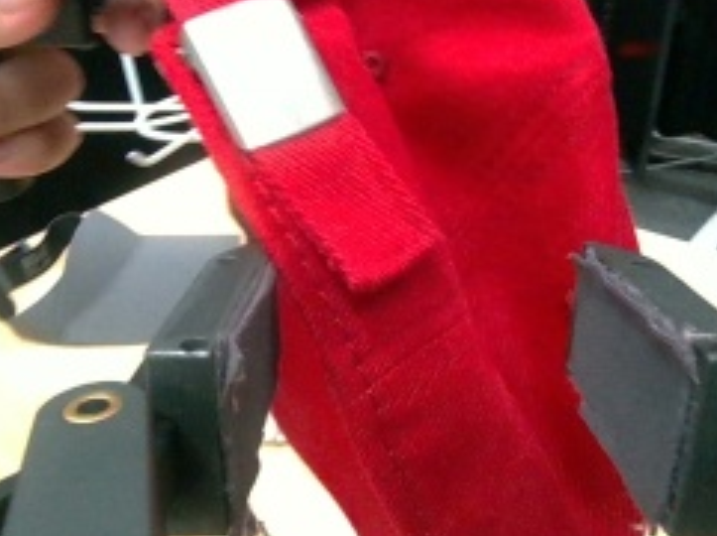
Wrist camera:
- Depth reading at the pale label at 263,69?
- about 11.9 cm
- What's the actual width across the pale label at 263,69?
- about 2.1 cm
- How far away does the cap at 447,206 sit from the point where this was shot?
- about 14.7 cm
